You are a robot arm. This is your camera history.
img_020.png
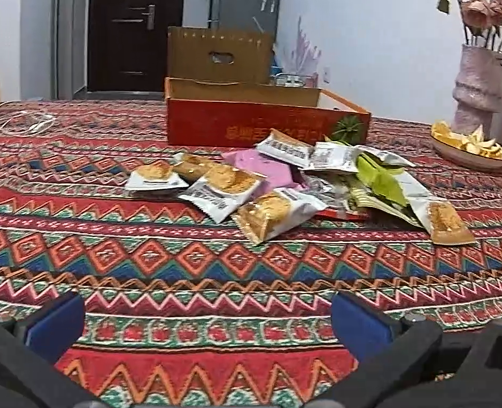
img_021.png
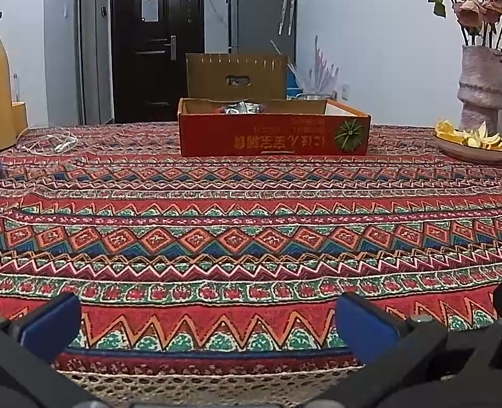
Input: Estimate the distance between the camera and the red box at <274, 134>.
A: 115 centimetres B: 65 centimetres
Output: B: 65 centimetres
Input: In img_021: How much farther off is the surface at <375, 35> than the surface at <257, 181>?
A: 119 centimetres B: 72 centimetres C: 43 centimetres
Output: A: 119 centimetres
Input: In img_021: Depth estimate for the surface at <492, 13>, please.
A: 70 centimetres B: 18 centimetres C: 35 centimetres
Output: A: 70 centimetres
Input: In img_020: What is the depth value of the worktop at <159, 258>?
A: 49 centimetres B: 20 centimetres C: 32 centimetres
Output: C: 32 centimetres
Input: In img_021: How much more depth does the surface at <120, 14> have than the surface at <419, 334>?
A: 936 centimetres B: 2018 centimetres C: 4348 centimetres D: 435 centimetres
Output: D: 435 centimetres
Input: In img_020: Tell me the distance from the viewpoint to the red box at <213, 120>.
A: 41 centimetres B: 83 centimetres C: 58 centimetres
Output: C: 58 centimetres
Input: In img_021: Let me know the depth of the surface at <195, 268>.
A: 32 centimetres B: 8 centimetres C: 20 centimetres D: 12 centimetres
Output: A: 32 centimetres
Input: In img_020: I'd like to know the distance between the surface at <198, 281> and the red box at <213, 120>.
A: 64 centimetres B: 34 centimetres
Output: B: 34 centimetres
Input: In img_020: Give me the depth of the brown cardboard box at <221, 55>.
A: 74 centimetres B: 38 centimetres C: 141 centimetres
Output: C: 141 centimetres
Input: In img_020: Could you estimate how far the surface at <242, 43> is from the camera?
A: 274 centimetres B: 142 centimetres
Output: B: 142 centimetres
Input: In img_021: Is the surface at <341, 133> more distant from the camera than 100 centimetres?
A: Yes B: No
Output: B: No
